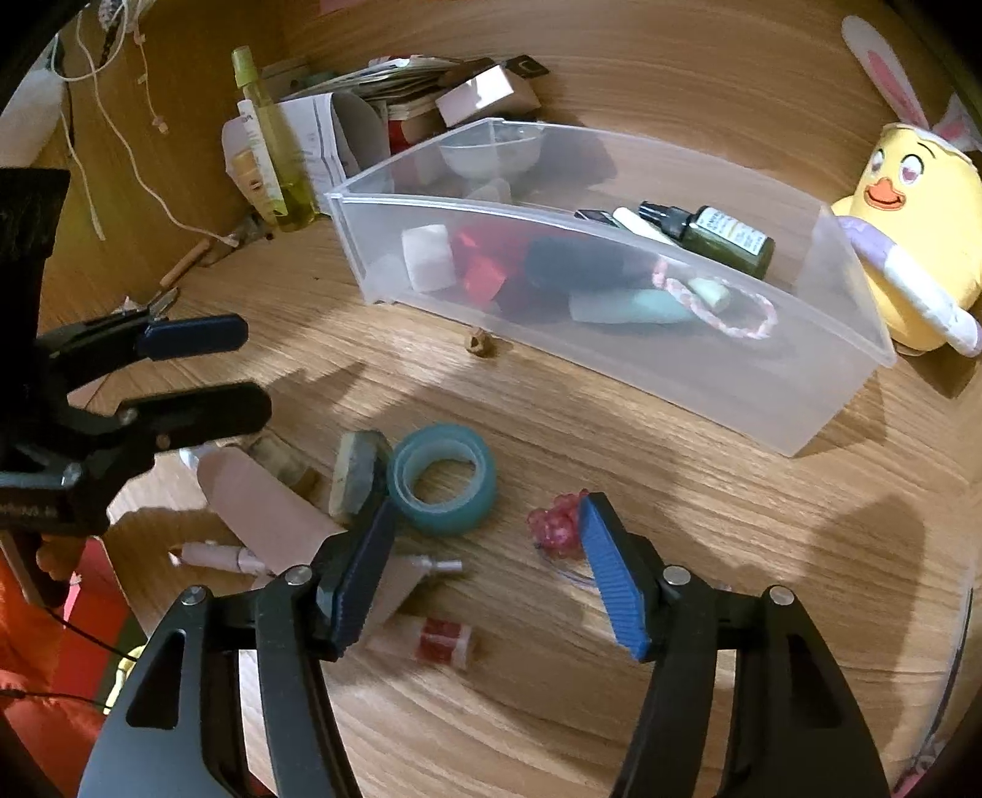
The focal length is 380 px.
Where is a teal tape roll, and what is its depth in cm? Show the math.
Position in the image: (441, 441)
Edges: (442, 424), (442, 535)
Span in the image = 535 − 424 = 111 px
Real span ≈ 4.1 cm
Distance = focal length × real span ÷ span in the image = 380 × 4.1 ÷ 111 = 14.0 cm
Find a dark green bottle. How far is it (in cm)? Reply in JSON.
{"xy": [711, 234], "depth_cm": 17.7}
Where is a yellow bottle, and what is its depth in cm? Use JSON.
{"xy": [270, 139], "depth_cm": 24.9}
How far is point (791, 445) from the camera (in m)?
0.125
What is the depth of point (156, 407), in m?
0.081
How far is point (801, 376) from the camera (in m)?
0.100
